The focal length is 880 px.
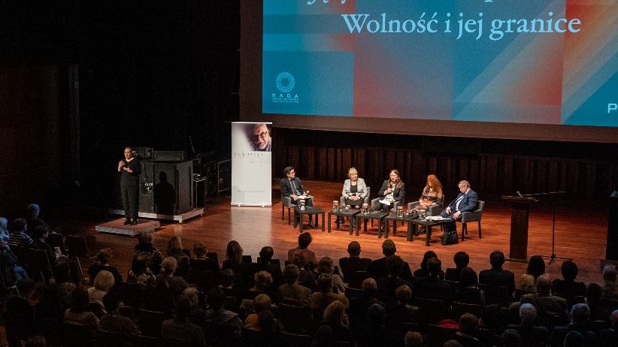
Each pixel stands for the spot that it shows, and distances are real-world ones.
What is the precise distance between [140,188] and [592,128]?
7.13m

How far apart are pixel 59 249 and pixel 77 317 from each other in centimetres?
408

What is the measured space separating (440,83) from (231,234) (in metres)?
4.34

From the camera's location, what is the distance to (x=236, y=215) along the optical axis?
1445 centimetres

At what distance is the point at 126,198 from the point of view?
13671mm

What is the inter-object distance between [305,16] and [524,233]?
222 inches

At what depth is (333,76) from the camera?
1511 centimetres

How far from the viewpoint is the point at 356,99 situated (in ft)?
49.4

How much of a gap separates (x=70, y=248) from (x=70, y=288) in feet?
10.2

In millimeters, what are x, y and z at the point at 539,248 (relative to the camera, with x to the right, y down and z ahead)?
(3146, 1037, 12312)

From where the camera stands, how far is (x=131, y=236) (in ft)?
42.7

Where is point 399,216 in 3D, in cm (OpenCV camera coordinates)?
(130, 63, 1286)

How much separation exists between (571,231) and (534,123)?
186 centimetres

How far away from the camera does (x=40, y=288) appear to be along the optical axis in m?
8.66

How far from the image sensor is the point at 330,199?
1559 cm

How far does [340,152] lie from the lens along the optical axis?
56.8 feet

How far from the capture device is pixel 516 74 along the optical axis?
1413 cm

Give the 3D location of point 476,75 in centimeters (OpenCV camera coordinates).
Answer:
(267, -157, 1430)
